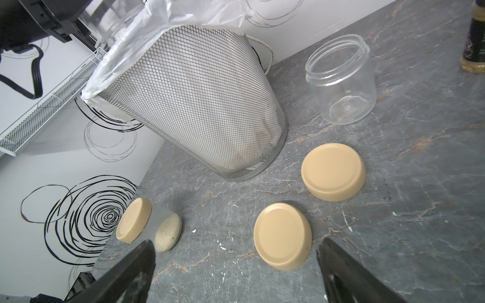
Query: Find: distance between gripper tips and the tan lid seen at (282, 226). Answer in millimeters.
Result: ~171 mm
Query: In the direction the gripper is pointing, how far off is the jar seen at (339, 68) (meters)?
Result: ~0.182 m
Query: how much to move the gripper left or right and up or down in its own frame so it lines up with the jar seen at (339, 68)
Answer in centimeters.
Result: Right 13.1 cm / up 7.9 cm
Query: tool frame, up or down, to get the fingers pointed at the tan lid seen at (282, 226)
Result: Down
